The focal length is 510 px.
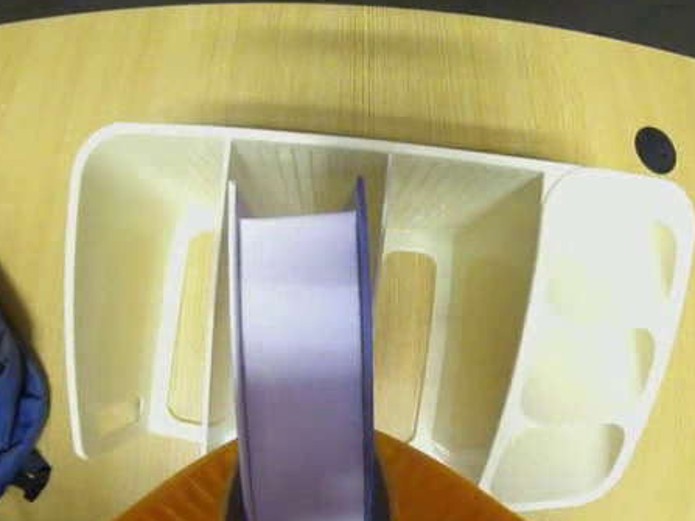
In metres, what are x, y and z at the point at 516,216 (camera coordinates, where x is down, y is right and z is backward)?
(-0.026, 0.096, -0.268)

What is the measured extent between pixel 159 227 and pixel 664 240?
1.119 feet

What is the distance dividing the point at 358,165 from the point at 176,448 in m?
0.321

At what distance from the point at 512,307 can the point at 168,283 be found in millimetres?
267

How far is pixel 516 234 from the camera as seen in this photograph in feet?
0.878

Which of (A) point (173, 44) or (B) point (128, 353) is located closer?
(B) point (128, 353)

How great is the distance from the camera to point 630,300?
243 mm

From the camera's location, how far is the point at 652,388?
24.6 centimetres

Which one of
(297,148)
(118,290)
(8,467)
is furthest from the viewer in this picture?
(8,467)

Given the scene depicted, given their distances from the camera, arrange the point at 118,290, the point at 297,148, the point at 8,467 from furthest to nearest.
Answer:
the point at 8,467, the point at 118,290, the point at 297,148

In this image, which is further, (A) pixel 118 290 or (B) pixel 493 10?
(B) pixel 493 10

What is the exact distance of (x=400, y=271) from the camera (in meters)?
0.402

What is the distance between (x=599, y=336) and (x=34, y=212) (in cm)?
47.2

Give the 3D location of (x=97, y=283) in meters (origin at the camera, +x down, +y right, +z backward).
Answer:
(0.018, -0.147, -0.268)

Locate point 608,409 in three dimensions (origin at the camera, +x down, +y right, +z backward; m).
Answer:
(0.101, 0.155, -0.252)

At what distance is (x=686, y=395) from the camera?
409mm

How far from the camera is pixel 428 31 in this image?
43.1 centimetres

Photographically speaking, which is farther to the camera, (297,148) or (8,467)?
(8,467)

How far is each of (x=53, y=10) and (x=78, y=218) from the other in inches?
14.43

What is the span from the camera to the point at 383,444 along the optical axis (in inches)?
5.48

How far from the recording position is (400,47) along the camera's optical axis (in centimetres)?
42.9

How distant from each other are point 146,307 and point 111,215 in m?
0.119

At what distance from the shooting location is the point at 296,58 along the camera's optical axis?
1.394ft
